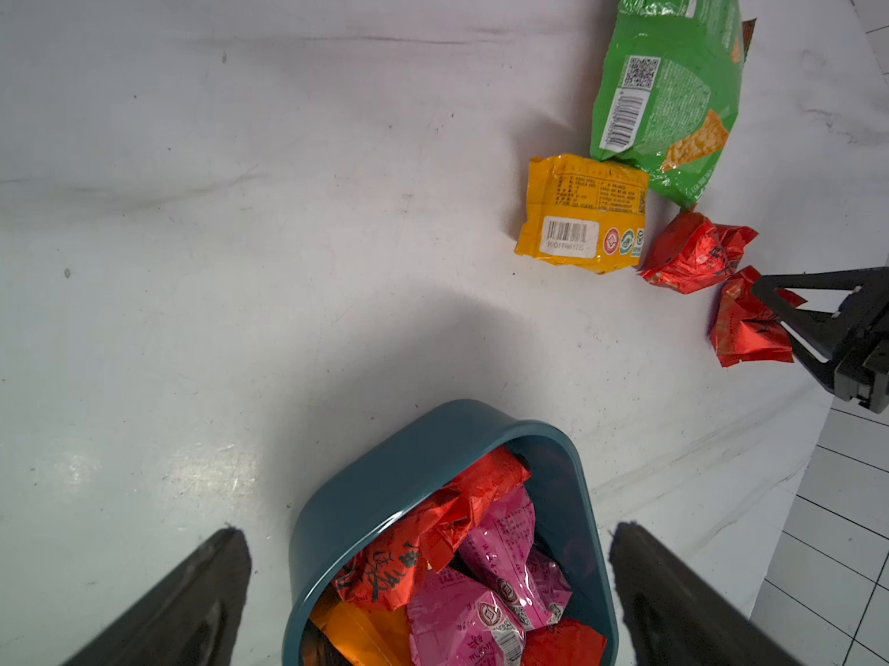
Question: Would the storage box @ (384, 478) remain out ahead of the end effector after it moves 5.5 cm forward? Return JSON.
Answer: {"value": true}

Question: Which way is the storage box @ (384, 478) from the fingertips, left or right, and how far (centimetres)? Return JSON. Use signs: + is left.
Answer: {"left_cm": 1.1}

